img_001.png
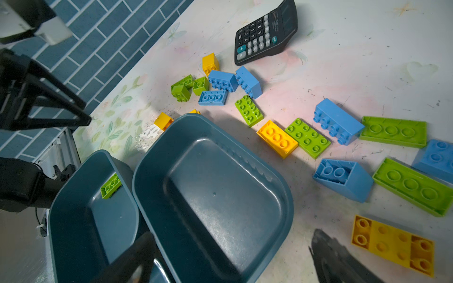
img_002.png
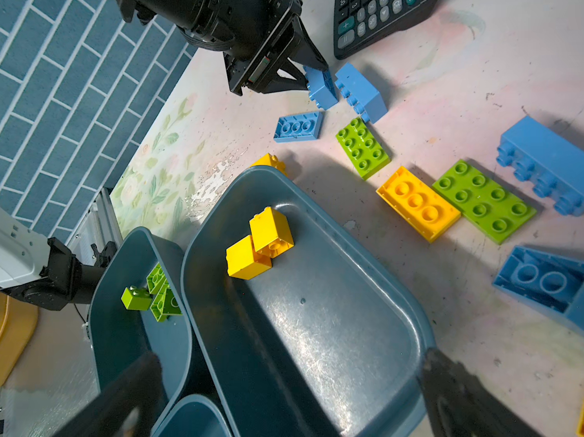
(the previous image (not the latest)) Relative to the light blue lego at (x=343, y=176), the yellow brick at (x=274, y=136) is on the left in the image.
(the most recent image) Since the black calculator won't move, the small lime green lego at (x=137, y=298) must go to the right in the image to meet it.
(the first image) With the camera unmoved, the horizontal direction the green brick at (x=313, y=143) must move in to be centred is left.
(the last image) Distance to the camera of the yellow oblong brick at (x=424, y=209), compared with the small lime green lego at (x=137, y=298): closer.
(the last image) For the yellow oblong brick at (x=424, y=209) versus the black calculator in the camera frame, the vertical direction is down.
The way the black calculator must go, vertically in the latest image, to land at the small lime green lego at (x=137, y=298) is down.
